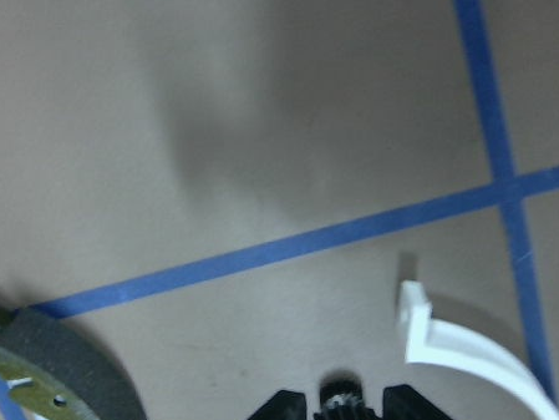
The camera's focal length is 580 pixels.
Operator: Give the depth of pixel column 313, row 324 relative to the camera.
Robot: Looks like 25.4 centimeters.
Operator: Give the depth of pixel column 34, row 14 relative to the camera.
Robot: Looks like 21.2 centimeters.
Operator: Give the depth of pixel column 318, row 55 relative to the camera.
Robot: Looks like 21.8 centimeters.
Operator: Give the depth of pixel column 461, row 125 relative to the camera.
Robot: Looks like 22.7 centimeters.
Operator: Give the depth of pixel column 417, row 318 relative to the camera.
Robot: Looks like 22.9 centimeters.
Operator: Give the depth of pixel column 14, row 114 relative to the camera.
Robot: Looks like 22.4 centimeters.
